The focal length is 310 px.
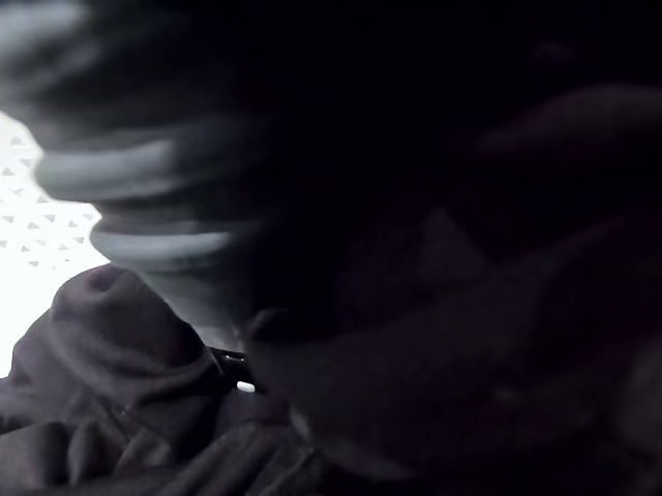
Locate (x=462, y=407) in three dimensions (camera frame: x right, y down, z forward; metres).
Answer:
(0.027, 0.029, 0.060)

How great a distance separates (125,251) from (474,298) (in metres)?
0.072

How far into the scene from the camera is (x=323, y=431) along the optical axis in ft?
0.221

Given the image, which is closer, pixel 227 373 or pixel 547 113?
pixel 547 113

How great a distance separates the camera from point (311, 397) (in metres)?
0.068

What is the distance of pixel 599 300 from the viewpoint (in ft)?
0.192

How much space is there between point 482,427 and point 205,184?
0.227 ft

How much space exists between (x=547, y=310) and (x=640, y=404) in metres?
0.022

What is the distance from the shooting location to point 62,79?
4.4cm

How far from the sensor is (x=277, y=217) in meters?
0.063

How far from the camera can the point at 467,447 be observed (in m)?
0.061

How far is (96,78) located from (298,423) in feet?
0.236

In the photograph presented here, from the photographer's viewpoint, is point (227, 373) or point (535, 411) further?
point (227, 373)

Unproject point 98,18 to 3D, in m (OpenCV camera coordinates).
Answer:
(-0.028, -0.030, 0.038)

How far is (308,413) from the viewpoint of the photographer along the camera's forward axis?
0.068m

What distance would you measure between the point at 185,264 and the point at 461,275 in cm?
5.7

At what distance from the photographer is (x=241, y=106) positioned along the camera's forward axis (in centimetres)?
5.0

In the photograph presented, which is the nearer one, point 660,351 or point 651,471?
point 660,351

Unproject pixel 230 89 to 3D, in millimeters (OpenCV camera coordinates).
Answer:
(-14, -26, 49)

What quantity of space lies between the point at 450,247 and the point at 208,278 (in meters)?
0.052

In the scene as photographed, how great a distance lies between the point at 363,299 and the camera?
0.069 m
